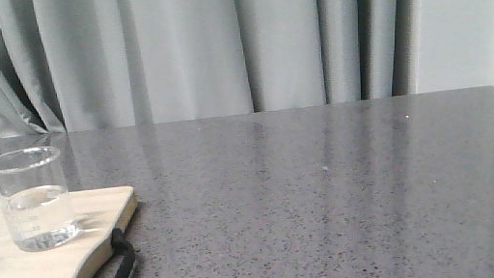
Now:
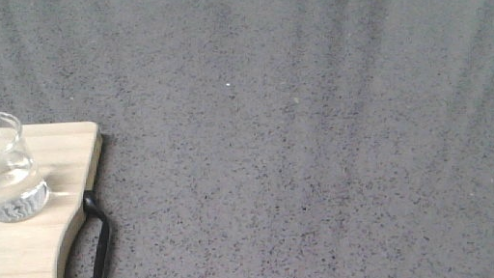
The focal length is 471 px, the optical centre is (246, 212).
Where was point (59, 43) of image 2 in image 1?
[108, 154]
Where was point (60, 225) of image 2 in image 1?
[85, 249]
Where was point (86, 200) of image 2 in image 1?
[114, 235]
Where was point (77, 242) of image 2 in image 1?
[101, 273]
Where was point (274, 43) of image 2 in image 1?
[302, 139]
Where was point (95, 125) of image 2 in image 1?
[131, 188]
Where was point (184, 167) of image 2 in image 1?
[215, 216]
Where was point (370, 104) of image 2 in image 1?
[400, 165]
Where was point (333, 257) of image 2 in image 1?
[375, 267]
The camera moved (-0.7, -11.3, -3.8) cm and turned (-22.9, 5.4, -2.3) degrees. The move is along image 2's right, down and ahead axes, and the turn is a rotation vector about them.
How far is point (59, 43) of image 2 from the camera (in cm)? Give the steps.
Match in image 1: (108, 154)
Lens distortion: small
Corrected for the turn = (108, 154) rotated by (22.9, -5.4, 2.3) degrees = (40, -74)
Shift in y = -74 - 43 = -117 px
Pixels from centre = -74 - 212 = -286 px
Depth = (focal length × move down - pixels from centre × move ahead) / shift = (471 × (-11.3) - (-286) × (-3.8)) / (-117) = (-5322.3 - 1086.8) / (-117) = -6409.1 / (-117) = 54.8 cm
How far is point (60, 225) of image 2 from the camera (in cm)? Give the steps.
Match in image 1: (85, 249)
Lens distortion: small
Corrected for the turn = (85, 249) rotated by (22.9, -5.4, 2.3) degrees = (25, 44)
Shift in y = 44 - 225 = -181 px
Pixels from centre = 44 - 212 = -168 px
Depth = (focal length × move down - pixels from centre × move ahead) / shift = (471 × (-11.3) - (-168) × (-3.8)) / (-181) = (-5322.3 - 638.4) / (-181) = -5960.7 / (-181) = 32.9 cm
